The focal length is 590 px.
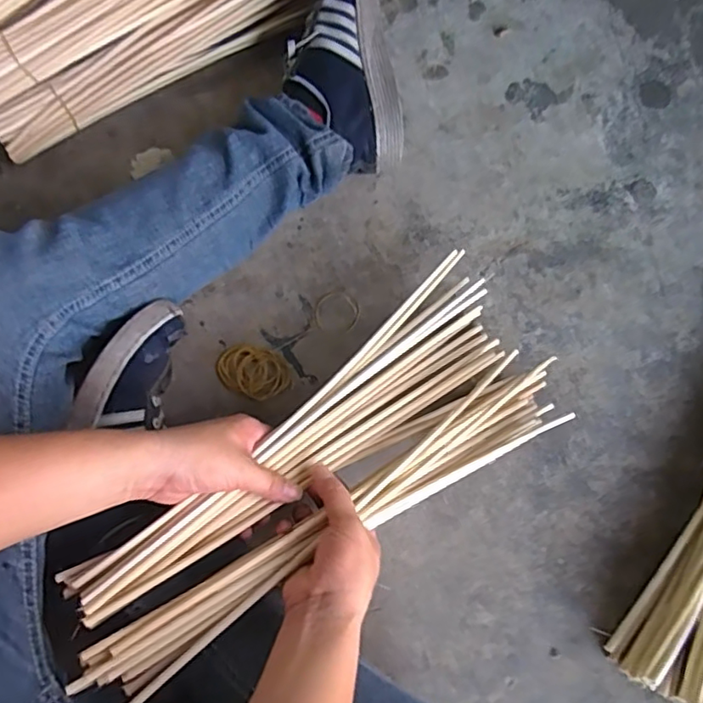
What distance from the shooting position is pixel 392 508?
0.51 m

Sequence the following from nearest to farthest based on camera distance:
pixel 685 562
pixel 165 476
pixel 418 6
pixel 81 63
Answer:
1. pixel 165 476
2. pixel 685 562
3. pixel 81 63
4. pixel 418 6

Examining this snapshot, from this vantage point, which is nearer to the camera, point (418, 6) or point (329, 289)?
point (329, 289)

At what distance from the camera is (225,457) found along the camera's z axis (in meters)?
0.46

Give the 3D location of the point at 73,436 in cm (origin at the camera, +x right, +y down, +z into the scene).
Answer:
(-20.0, 6.1, 41.7)

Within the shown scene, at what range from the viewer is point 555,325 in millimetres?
633

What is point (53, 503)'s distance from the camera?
1.315ft

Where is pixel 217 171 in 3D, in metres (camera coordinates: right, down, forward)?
(-0.130, -0.175, 0.570)

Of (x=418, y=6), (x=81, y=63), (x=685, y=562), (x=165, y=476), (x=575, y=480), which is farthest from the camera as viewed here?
(x=418, y=6)

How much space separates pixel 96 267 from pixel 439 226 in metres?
0.36

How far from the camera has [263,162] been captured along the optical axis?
1.953 feet

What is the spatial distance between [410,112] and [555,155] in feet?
0.59

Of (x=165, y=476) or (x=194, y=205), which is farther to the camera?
(x=194, y=205)

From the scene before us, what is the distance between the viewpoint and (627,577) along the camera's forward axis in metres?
0.56

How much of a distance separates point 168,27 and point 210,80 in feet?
0.23

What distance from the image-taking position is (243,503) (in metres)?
0.49

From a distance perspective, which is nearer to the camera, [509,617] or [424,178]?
[509,617]

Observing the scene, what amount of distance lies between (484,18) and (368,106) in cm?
25.5

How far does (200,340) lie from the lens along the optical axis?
0.62 metres

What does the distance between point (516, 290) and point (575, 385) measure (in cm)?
11.9

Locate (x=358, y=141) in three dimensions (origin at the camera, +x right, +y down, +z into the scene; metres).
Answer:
(0.007, -0.220, 0.617)

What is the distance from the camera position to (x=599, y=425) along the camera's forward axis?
60.2 centimetres

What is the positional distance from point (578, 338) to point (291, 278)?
316mm
